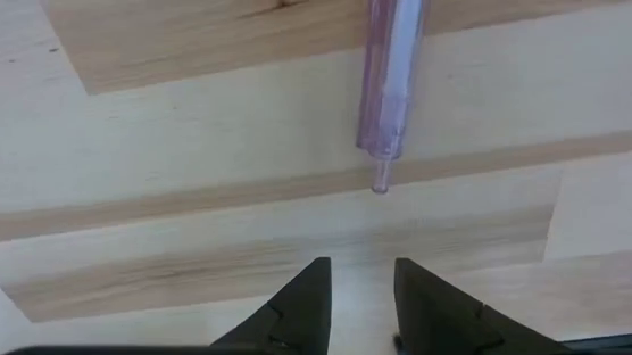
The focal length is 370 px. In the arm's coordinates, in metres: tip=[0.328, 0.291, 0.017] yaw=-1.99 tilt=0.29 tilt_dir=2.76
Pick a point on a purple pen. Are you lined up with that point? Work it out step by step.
Purple pen: pixel (390, 79)
Spot straight below the gripper: (358, 216)
Error right in the picture ≈ 0.007 m
Error up in the picture ≈ 0.048 m
Picture right, in the arm's axes = (cos(yaw), sin(yaw)) = (cos(-1.99), sin(-1.99)) = (-0.407, -0.913)
Picture up, in the arm's axes = (-sin(yaw), cos(yaw)) = (0.913, -0.407)
Move = error right × picture right + error up × picture up = 0.007 × (-0.407, -0.913) + 0.048 × (0.913, -0.407) = (0.041, -0.026) m
Target = tip + move = (0.328, 0.291) + (0.041, -0.026) = (0.369, 0.265) m
Length of the move = √(0.041² + (-0.026)²) = 0.049 m
Lined up (within 0.02 m)? 0.049 ≥ 0.02, so no
